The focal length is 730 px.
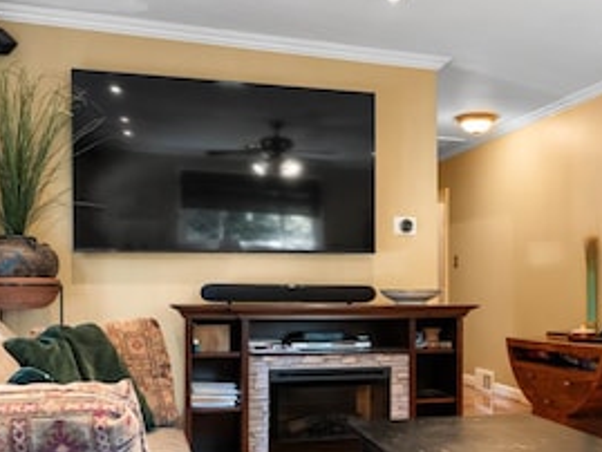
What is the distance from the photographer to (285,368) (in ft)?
12.1

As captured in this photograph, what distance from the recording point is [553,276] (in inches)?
216

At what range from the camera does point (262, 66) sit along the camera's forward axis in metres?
4.29

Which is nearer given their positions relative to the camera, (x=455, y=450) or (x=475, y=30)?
(x=455, y=450)

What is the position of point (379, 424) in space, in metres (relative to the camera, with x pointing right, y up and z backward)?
(0.27, -0.68, -2.43)

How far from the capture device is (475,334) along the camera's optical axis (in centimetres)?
673

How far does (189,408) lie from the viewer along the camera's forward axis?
356 cm

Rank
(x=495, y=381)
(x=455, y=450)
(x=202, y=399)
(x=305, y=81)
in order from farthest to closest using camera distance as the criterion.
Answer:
(x=495, y=381), (x=305, y=81), (x=202, y=399), (x=455, y=450)

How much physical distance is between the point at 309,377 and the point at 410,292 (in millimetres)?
746

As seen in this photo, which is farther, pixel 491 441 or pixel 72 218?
pixel 72 218

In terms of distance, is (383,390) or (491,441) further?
(383,390)

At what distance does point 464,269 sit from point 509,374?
54.5 inches

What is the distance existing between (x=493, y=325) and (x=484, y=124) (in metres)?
1.84

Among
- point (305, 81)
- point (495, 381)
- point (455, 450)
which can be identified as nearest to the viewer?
point (455, 450)

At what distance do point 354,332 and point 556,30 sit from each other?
6.53 ft

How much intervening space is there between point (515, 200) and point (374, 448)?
429 centimetres

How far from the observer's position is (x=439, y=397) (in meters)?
3.86

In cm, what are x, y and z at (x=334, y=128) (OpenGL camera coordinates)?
(21, 54, -426)

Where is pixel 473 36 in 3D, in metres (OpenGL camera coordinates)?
(0.98, 1.04, -4.13)

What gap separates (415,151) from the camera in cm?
447

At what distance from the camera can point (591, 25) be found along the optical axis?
3890mm

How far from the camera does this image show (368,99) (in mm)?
4319

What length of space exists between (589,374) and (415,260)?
4.06 ft
